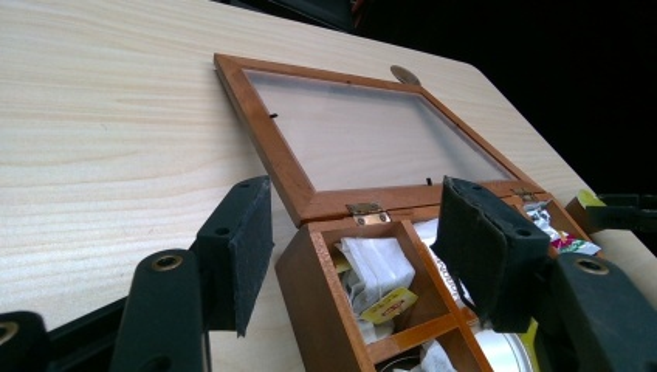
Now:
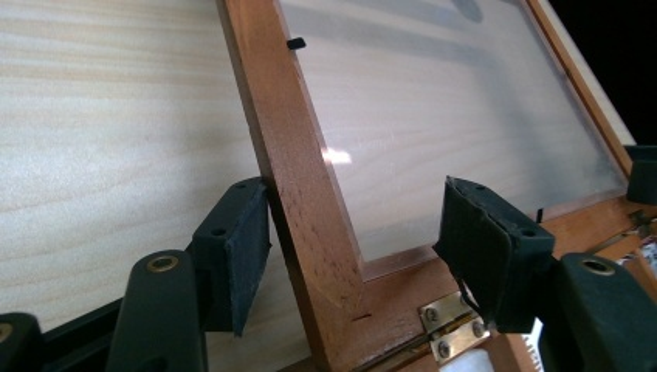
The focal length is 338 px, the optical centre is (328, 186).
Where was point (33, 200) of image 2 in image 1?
[154, 175]
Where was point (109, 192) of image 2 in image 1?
[188, 174]
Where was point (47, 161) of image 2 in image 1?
[159, 159]
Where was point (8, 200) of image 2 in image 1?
[144, 174]
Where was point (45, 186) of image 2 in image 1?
[159, 169]
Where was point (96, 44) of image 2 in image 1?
[177, 108]
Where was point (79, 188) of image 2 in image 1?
[174, 171]
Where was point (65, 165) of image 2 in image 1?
[167, 161]
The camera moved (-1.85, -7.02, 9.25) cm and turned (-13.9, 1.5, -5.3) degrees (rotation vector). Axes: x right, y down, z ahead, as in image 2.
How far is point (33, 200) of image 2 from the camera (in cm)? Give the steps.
Match in image 1: (154, 175)
Lens distortion: small
Without the rotation = (154, 175) rotated by (13.9, -1.5, 5.3) degrees = (140, 72)
Disparity in y = 72 - 200 = -128 px
Pixels from centre = 72 - 186 = -114 px
Depth = (focal length * move down - pixels from centre * move ahead) / disparity = (338 * (-7.02) - (-114) * 9.25) / (-128) = (-2372.76 - (-1054.5)) / (-128) = -1318.26 / (-128) = 10.3 cm
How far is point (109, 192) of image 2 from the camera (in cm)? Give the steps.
Match in image 1: (188, 174)
Lens distortion: small
Without the rotation = (188, 174) rotated by (13.9, -1.5, 5.3) degrees = (177, 75)
Disparity in y = 75 - 192 = -117 px
Pixels from centre = 75 - 186 = -111 px
Depth = (focal length * move down - pixels from centre * move ahead) / disparity = (338 * (-7.02) - (-111) * 9.25) / (-117) = (-2372.76 - (-1026.75)) / (-117) = -1346.01 / (-117) = 11.5 cm
